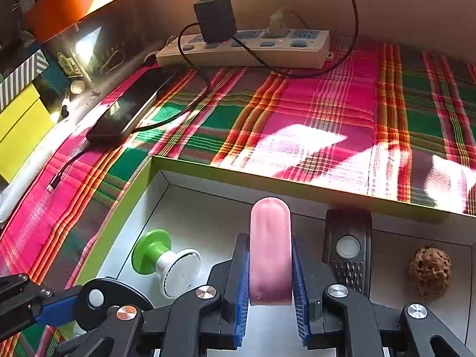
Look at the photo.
Prompt: Can you tell me whether the brown wrinkled nut or the white power strip is closer to the camera? Use a full sentence.
Response: In the depth comparison of the brown wrinkled nut and the white power strip, the closer one is the brown wrinkled nut.

Prompt: What depth does the camera see the pink oblong bar at? Roughly is fine. Use a full sentence.
Response: The camera's distance to the pink oblong bar comes out to 10 cm.

Prompt: Is the pink oblong bar more than 4 cm in width?
Response: No.

Prompt: What depth would a depth sensor at the camera report for the dark phone seen at column 113, row 128? Roughly is fine. Use a full sentence.
Response: From where the picture was taken, the dark phone seen at column 113, row 128 is about 26 cm away.

